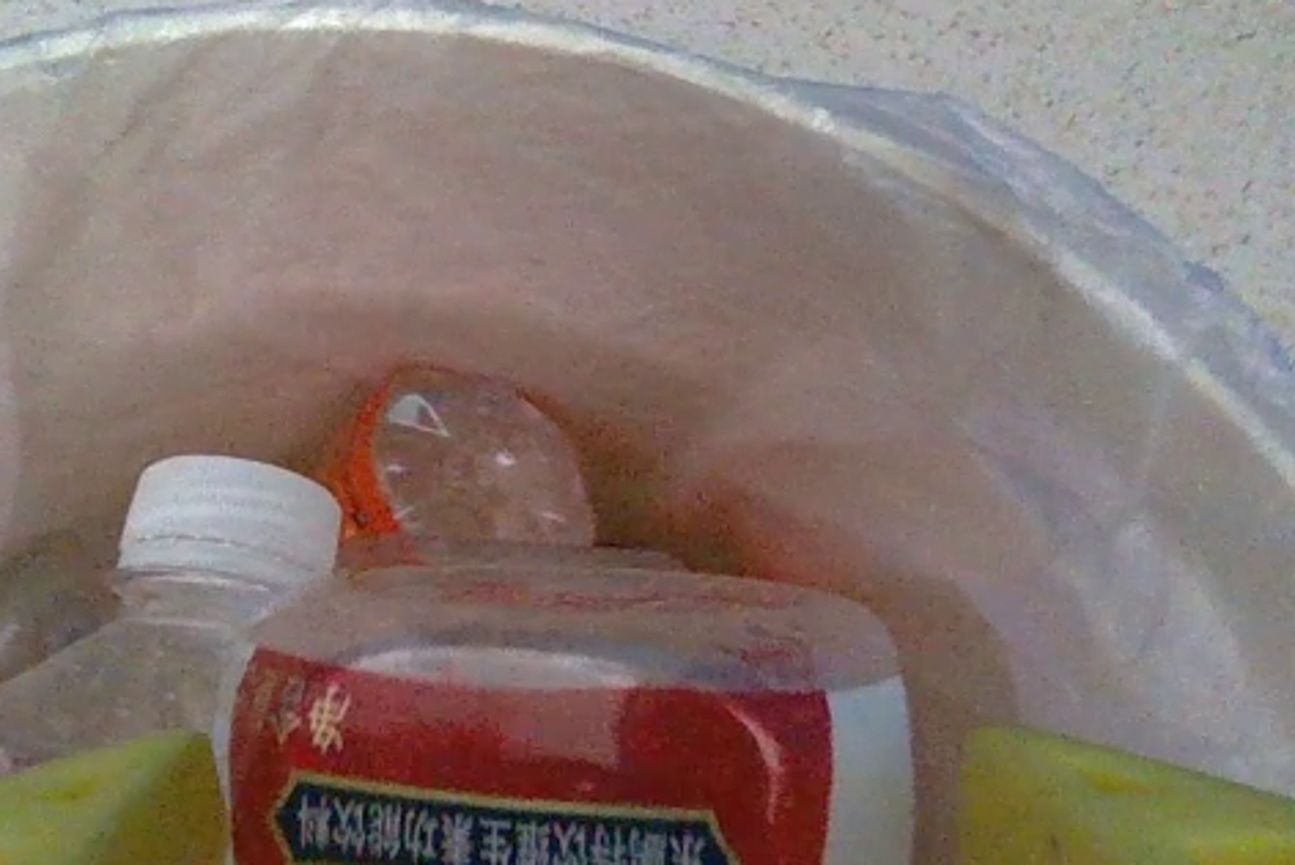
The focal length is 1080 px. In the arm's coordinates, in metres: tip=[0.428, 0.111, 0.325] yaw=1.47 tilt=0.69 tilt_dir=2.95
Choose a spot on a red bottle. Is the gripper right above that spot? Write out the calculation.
Red bottle: pixel (536, 811)
Where the gripper would land: (585, 781)
Offset right in the picture ≈ -0.005 m
Offset up in the picture ≈ -0.002 m
Picture right, in the arm's axes = (cos(yaw), sin(yaw)) = (cos(1.47), sin(1.47)) = (0.101, 0.995)
Picture up, in the arm's axes = (-sin(yaw), cos(yaw)) = (-0.995, 0.101)
Move = offset right * picture right + offset up * picture up = -0.005 * (0.101, 0.995) + (-0.002) * (-0.995, 0.101) = (0.001, -0.005) m
Target = tip + move = (0.428, 0.111) + (0.001, -0.005) = (0.429, 0.106) m
Length of the move = sqrt(0.001^2 + (-0.005)^2) = 0.005 m
Lined up (within 0.02 m)? 0.005 < 0.02, so yes
